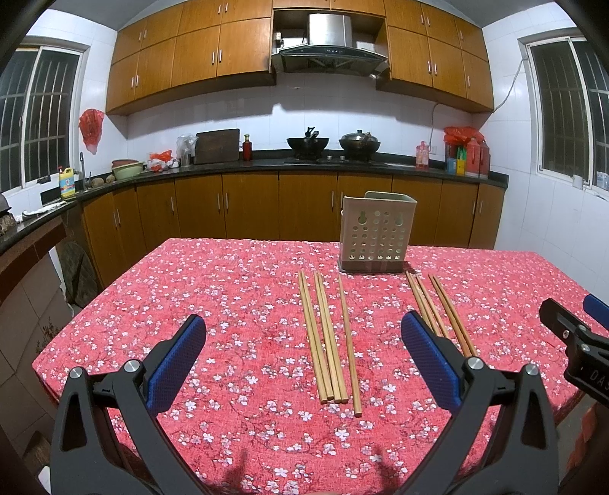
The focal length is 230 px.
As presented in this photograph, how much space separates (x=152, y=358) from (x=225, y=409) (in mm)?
157

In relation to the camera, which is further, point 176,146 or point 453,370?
point 176,146

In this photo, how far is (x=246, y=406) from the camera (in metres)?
0.185

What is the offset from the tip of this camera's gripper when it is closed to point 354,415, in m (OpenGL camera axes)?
(0.049, -0.125, -0.047)

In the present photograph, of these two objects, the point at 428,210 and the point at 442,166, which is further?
the point at 442,166

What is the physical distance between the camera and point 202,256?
491 mm

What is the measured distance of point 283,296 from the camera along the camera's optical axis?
367 millimetres

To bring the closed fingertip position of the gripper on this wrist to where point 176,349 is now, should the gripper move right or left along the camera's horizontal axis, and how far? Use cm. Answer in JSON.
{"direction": "left", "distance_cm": 5.3}

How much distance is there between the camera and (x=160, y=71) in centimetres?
126.3

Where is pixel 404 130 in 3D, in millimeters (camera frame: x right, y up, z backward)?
(929, 1087, -1841)

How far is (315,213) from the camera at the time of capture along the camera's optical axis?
156.6 centimetres

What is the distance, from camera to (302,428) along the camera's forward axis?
0.167 meters

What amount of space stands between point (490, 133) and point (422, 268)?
2.209m

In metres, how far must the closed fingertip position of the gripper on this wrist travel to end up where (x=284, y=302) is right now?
0.228

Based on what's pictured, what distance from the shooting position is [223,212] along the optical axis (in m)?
1.547

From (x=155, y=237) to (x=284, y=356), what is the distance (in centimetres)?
179.0

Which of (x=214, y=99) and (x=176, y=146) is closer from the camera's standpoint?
(x=214, y=99)

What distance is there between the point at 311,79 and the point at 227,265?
6.422 feet

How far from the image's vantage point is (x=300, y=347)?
0.876 feet

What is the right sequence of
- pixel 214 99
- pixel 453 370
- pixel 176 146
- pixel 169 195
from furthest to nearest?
pixel 176 146 > pixel 214 99 > pixel 169 195 > pixel 453 370

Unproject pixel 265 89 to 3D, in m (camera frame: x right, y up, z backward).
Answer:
(-0.340, 1.389, -1.715)

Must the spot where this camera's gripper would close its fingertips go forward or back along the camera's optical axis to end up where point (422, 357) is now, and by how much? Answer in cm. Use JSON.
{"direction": "back", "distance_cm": 4.3}

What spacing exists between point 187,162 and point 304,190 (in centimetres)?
118.5

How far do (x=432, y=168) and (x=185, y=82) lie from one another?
2.318 m

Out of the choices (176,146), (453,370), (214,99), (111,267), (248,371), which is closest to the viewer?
(453,370)

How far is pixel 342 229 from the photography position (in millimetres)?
426

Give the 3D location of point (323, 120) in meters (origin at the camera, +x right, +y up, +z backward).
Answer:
(0.174, 1.104, -1.824)
